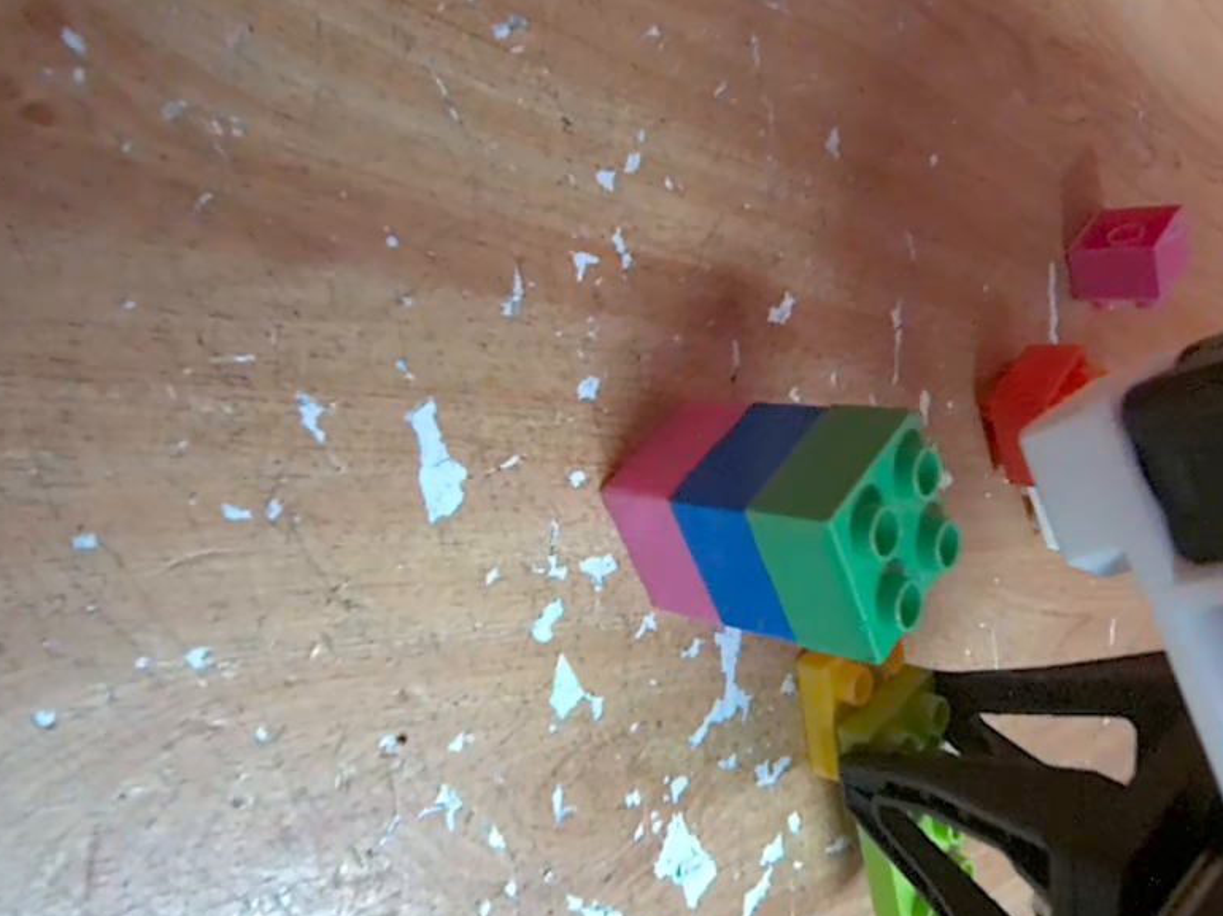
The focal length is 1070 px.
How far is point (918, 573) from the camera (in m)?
0.20
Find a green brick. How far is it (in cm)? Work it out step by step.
Position in the image: (855, 535)
Endpoints: (788, 619), (930, 443)
Size in the image = sqrt((930 - 788)**2 + (619 - 443)**2) = 226 px
Actual size ~ 4.0 cm
Distance from the camera = focal length * actual size / size in the image = 1070 * 4.0 / 226 = 18.9 cm
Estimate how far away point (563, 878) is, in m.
0.22
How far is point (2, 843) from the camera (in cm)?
14.0
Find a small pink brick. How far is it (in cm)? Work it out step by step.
Position in the image: (1130, 250)
Endpoints: (1067, 260), (1189, 254)
Size in the image = sqrt((1189 - 1067)**2 + (260 - 254)**2) = 122 px
Actual size ~ 4.0 cm
Distance from the camera = focal length * actual size / size in the image = 1070 * 4.0 / 122 = 35.1 cm
